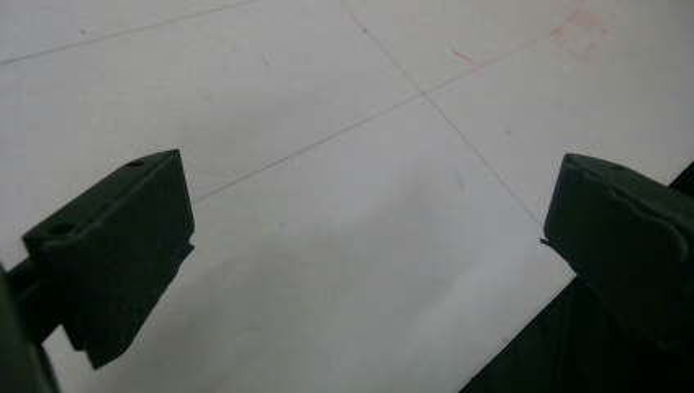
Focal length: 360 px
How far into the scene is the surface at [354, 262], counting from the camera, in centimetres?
13.4 centimetres from the camera.
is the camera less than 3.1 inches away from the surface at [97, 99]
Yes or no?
no
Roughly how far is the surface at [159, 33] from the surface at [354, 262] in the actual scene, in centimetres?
approx 13.8 centimetres
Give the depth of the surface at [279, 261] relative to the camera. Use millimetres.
Approximately 128 millimetres.
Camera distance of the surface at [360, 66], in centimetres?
Roughly 18.0 centimetres from the viewpoint.
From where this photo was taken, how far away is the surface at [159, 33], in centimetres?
I'd say 16.4 centimetres.
